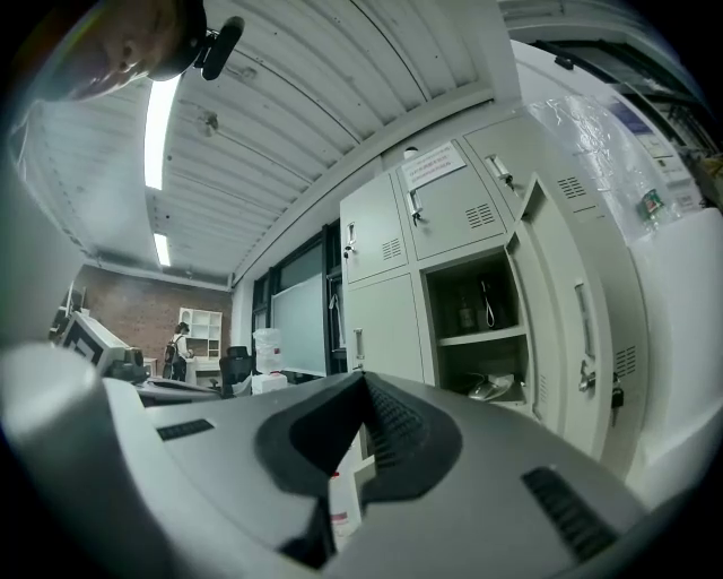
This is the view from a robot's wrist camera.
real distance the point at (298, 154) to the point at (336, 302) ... 161 centimeters
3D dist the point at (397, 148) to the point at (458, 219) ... 133 centimeters
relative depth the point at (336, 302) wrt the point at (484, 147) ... 142 centimeters
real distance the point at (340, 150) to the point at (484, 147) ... 155 centimeters
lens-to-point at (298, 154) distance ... 142 centimeters
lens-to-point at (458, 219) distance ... 44 centimeters
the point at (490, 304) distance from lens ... 47 centimeters
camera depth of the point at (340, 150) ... 146 centimeters
